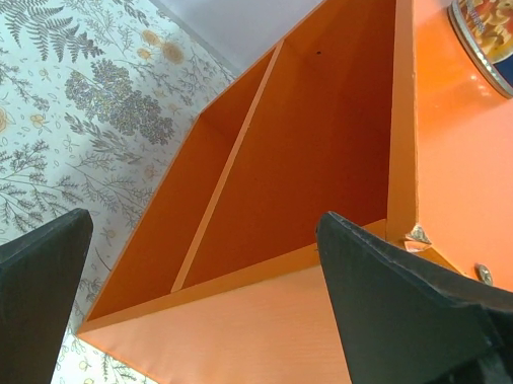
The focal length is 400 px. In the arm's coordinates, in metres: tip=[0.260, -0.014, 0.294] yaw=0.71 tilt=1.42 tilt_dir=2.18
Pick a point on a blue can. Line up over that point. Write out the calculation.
Blue can: at (502, 14)
Where the gripper would land: (26, 320)
Gap right in the image ≈ 0.168 m
Gap up in the image ≈ 0.147 m
Image right, in the arm's axes = (cos(yaw), sin(yaw)) = (cos(0.71), sin(0.71)) = (0.758, 0.652)
Image up, in the arm's axes = (-sin(yaw), cos(yaw)) = (-0.652, 0.758)
Move = gap right * image right + gap up * image up = 0.168 * (0.758, 0.652) + 0.147 * (-0.652, 0.758) = (0.032, 0.221) m
Goal = tip + move = (0.260, -0.014) + (0.032, 0.221) = (0.292, 0.207) m
Distance to move = sqrt(0.032^2 + 0.221^2) = 0.223 m
Lined up before the move (within 0.02 m)? 0.223 >= 0.02, so no
